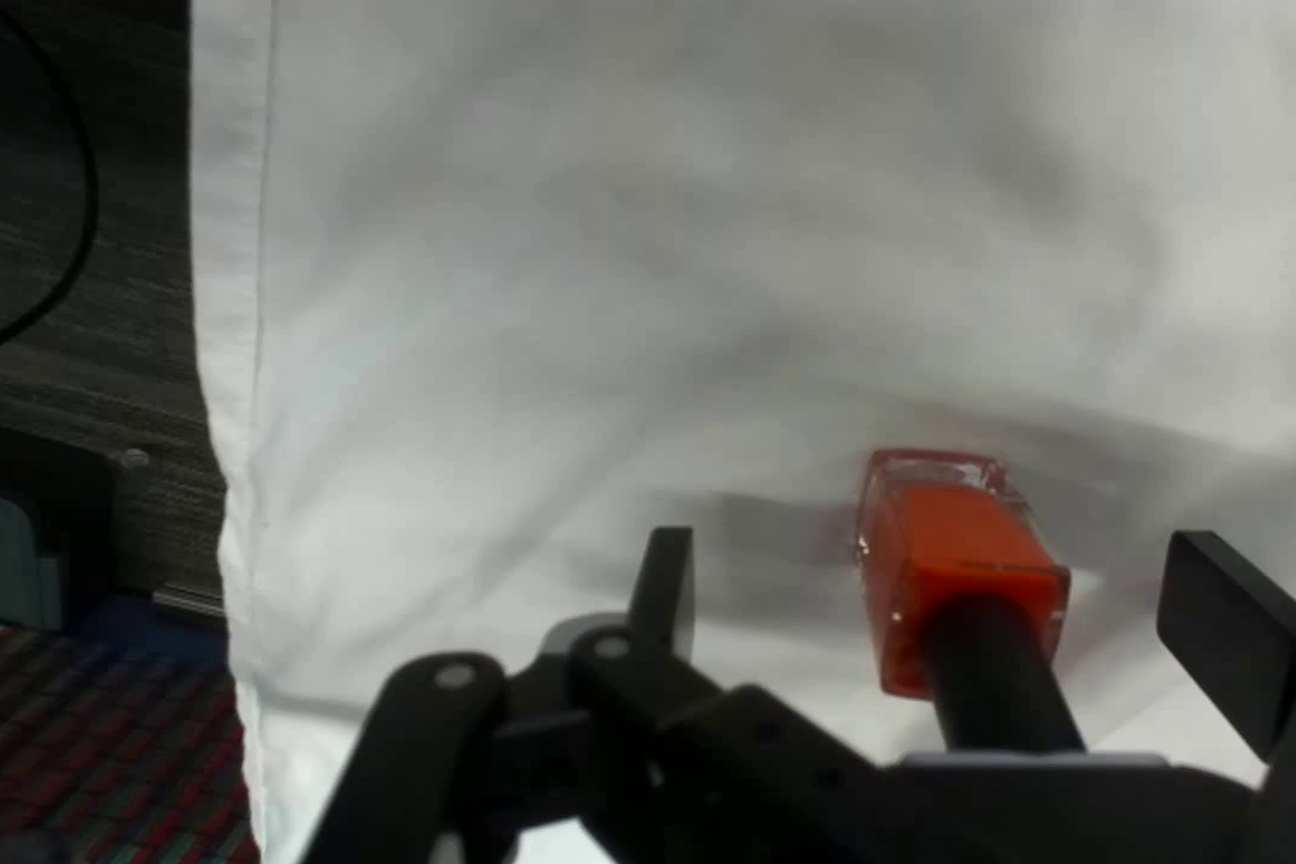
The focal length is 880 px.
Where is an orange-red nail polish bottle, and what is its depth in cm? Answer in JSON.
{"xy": [972, 528], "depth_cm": 14.4}
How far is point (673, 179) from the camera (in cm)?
15.0
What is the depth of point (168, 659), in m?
1.111
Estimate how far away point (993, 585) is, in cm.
13.4
